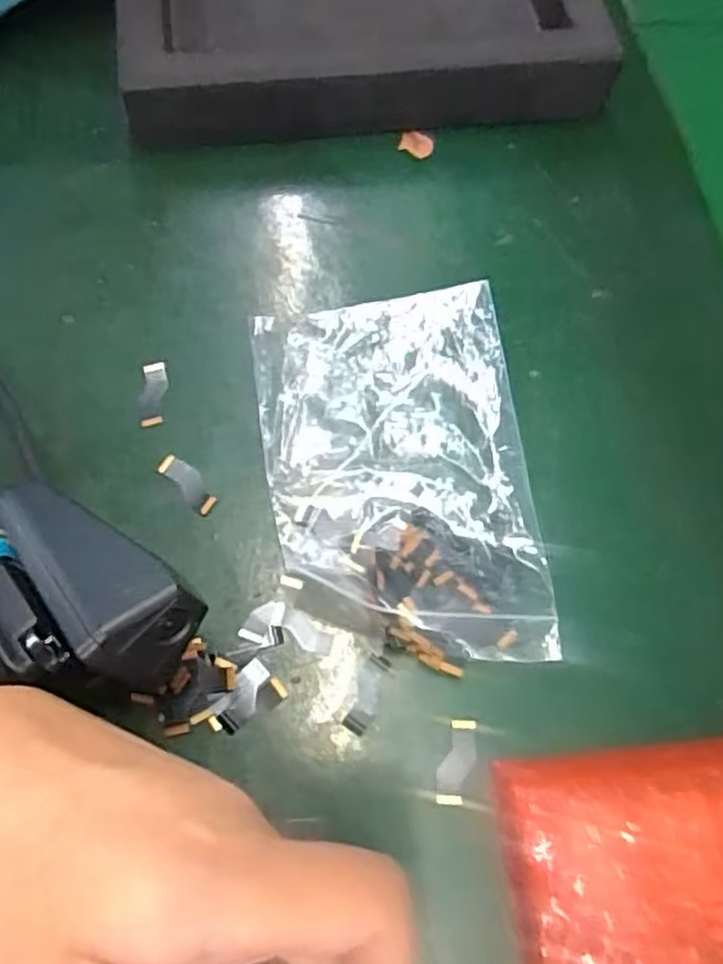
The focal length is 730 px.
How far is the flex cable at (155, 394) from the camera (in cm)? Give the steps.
Edges: (156, 362), (150, 427)
Real size: about 2.6 cm
Size in the image = sqrt((156 - 150)^2 + (427 - 362)^2) = 65 px
Depth = focal length * real size / size in the image = 730 * 2.6 / 65 = 29.2 cm
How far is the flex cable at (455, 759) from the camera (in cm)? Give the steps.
Edges: (470, 720), (445, 804)
Real size: about 2.9 cm
Size in the image = sqrt((470 - 445)^2 + (804 - 720)^2) = 88 px
Depth = focal length * real size / size in the image = 730 * 2.9 / 88 = 24.1 cm
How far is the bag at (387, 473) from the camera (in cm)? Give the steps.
Edges: (392, 298), (450, 657)
Real size: about 13.5 cm
Size in the image = sqrt((450 - 392)^2 + (657 - 298)^2) = 364 px
Depth = focal length * real size / size in the image = 730 * 13.5 / 364 = 27.1 cm
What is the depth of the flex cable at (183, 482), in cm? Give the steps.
Edges: (164, 457), (212, 509)
Real size: about 2.6 cm
Size in the image = sqrt((212 - 164)^2 + (509 - 457)^2) = 71 px
Depth = focal length * real size / size in the image = 730 * 2.6 / 71 = 26.7 cm
